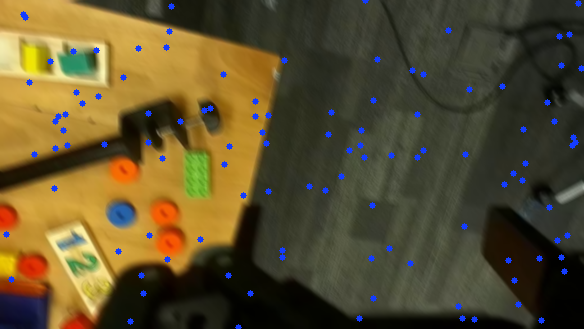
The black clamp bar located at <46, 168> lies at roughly 1.8 feet from the camera.
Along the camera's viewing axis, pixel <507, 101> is 4.8 feet out.
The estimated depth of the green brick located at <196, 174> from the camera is 1.9 feet.
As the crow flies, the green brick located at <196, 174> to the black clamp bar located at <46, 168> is 0.6 feet.
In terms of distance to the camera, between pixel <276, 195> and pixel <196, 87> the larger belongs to pixel <276, 195>.
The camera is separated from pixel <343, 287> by 5.5 feet.
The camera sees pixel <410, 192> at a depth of 5.1 feet.
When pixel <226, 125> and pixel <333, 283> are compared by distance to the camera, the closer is pixel <226, 125>.
